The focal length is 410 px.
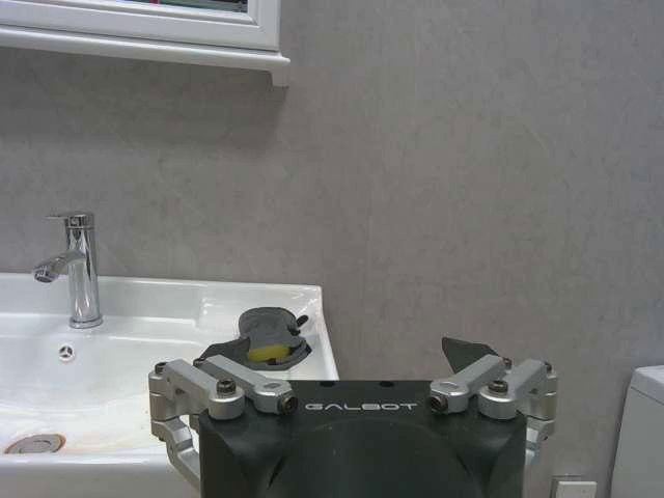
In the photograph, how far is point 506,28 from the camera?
2.448 feet

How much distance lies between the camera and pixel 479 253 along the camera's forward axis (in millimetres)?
809

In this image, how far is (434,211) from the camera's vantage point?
789 millimetres

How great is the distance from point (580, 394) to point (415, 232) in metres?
0.52

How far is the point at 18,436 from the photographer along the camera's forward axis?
0.57 m

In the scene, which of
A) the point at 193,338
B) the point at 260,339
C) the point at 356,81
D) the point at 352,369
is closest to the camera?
the point at 260,339

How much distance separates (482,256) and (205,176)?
1.845 feet

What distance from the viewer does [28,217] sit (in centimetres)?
72.0

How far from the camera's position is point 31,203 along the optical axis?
2.354ft

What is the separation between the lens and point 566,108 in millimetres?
777

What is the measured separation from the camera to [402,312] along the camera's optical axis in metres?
0.82

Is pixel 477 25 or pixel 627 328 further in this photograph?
pixel 627 328

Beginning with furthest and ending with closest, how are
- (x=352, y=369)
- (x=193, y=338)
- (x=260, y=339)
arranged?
1. (x=352, y=369)
2. (x=193, y=338)
3. (x=260, y=339)

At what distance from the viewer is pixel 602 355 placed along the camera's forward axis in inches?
33.71

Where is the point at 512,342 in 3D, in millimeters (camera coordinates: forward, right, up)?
(844, 393, -191)

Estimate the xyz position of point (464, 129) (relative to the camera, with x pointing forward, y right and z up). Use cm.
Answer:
(76.7, 26.6, 23.6)

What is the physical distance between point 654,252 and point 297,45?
0.84 m

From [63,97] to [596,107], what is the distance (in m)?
0.99

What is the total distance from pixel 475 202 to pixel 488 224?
52 millimetres

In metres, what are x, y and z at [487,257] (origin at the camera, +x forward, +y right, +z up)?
(0.811, 0.327, -0.011)

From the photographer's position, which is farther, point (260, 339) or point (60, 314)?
point (60, 314)

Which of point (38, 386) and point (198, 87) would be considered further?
point (198, 87)

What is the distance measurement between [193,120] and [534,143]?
0.65 meters
